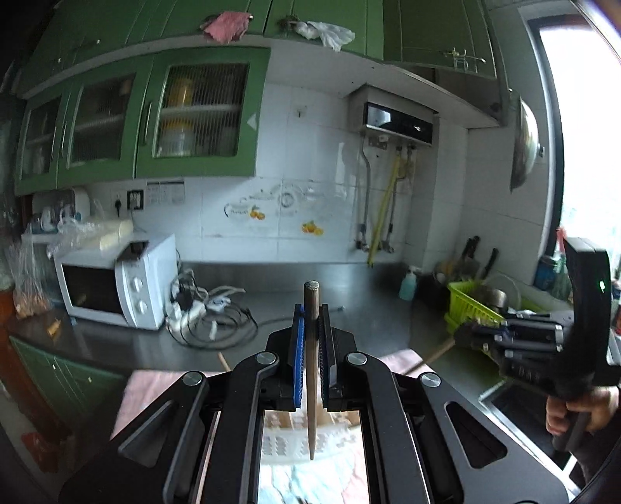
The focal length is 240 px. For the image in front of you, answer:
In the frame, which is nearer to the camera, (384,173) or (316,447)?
(316,447)

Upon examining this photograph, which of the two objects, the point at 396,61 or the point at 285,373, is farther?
the point at 396,61

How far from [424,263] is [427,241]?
0.109 m

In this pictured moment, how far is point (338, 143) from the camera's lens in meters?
0.963

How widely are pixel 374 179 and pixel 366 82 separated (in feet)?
1.496

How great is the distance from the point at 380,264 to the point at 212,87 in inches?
41.78

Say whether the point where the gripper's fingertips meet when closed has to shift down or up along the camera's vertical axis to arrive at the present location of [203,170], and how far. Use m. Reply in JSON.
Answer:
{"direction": "up", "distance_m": 0.252}

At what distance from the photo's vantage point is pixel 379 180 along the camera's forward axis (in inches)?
41.45

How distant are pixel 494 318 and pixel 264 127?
1089 mm

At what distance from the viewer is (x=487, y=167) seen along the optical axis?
0.869 m

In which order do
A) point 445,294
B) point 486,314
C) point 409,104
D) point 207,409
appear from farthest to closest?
1. point 445,294
2. point 409,104
3. point 486,314
4. point 207,409

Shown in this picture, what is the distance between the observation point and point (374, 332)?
0.788 meters

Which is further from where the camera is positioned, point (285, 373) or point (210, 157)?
point (210, 157)

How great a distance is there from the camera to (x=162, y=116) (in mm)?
517

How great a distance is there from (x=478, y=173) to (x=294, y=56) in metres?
0.971

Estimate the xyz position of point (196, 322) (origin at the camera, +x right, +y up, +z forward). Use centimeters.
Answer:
(-39.6, -24.3, 71.6)

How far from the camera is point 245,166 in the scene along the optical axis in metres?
0.604

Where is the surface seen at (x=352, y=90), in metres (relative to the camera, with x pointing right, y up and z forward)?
(0.160, 0.650, 0.803)

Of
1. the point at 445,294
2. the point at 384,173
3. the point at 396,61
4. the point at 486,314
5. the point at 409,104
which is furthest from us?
the point at 384,173

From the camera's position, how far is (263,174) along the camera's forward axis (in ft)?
3.034

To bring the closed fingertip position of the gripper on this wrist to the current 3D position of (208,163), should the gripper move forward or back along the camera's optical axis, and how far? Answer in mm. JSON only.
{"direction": "forward", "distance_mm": 443}

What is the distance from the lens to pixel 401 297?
3.520 feet

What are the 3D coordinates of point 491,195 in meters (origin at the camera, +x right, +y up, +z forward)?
(0.831, 0.255, 0.869)

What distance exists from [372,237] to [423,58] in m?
0.825

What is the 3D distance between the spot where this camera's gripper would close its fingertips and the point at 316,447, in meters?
0.325

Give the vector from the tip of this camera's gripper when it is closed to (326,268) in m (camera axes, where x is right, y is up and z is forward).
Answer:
(0.065, -0.050, 0.972)

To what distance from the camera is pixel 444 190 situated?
98.8 centimetres
